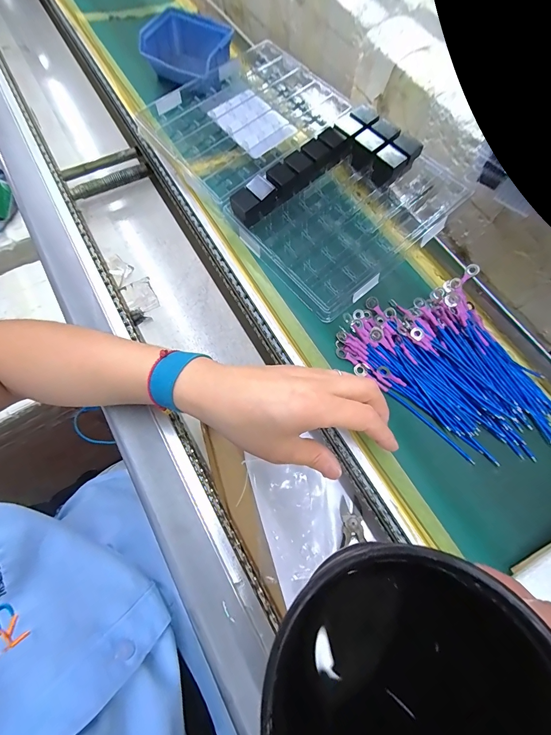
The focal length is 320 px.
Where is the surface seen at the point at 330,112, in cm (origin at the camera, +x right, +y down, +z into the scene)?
(7.0, -32.2, 40.7)

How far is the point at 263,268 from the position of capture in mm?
347

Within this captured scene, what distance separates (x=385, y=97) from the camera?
1.398ft

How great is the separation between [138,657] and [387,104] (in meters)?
0.626

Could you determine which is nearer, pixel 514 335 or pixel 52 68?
pixel 514 335

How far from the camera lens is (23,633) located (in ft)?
0.593

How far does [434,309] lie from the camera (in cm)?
32.9

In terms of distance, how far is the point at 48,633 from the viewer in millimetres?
188

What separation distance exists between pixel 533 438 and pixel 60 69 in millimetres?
1392

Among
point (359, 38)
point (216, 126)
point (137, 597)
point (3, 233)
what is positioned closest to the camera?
point (137, 597)

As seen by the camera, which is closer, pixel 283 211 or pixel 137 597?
pixel 137 597

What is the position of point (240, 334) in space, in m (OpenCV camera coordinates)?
(-0.048, -0.045, 0.443)

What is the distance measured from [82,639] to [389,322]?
1.109 ft

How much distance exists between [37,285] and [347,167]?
25.05 inches

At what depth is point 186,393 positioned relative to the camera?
21.5cm

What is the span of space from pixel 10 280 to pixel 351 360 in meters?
0.701

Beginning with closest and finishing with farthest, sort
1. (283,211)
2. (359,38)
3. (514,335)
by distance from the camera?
(514,335)
(283,211)
(359,38)

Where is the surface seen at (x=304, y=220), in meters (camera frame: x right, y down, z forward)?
(0.032, -0.160, 0.352)

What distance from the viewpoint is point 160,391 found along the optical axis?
0.726ft

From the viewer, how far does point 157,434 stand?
0.931ft

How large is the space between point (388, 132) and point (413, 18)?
0.710 feet

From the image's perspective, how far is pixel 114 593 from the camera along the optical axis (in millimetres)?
225
